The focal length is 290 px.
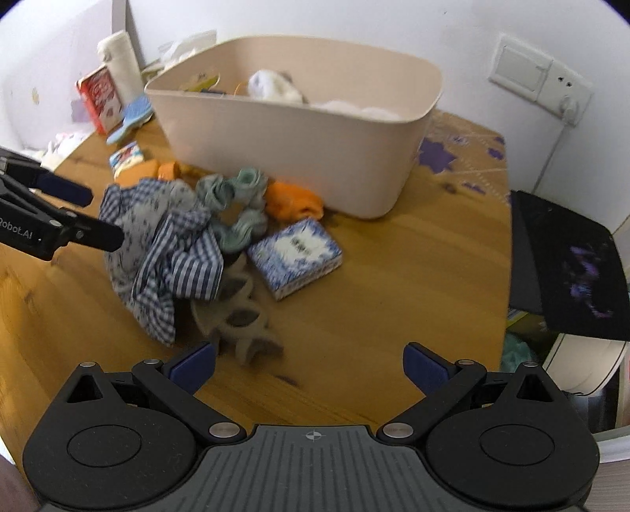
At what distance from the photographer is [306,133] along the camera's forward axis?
196 mm

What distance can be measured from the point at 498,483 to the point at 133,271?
23.9 centimetres

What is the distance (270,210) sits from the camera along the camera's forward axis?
0.27 metres

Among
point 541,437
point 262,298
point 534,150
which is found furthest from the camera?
point 534,150

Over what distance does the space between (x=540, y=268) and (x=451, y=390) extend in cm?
37.0

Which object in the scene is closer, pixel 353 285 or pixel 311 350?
pixel 311 350

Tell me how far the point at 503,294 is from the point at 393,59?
0.28 meters

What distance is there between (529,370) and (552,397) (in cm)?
1.5

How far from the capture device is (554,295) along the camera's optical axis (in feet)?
0.98

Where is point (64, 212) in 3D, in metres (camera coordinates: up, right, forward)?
(0.044, -0.152, 0.137)

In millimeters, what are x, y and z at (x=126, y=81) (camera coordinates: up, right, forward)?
(360, -326, 372)

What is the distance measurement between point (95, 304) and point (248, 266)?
0.543 ft

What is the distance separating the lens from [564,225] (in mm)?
352

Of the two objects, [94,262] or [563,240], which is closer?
[94,262]

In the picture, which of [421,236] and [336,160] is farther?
[421,236]

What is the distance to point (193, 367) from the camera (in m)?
0.11

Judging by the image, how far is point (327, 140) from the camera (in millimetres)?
196

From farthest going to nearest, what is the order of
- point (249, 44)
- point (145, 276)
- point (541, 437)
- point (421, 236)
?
point (249, 44) > point (421, 236) > point (145, 276) > point (541, 437)

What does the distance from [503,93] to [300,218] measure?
38.5 cm

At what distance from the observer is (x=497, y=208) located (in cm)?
29.0

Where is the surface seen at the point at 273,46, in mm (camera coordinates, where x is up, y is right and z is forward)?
(317, -48, 309)

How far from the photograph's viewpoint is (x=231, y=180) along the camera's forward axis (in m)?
0.23

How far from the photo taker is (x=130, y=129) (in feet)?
1.32
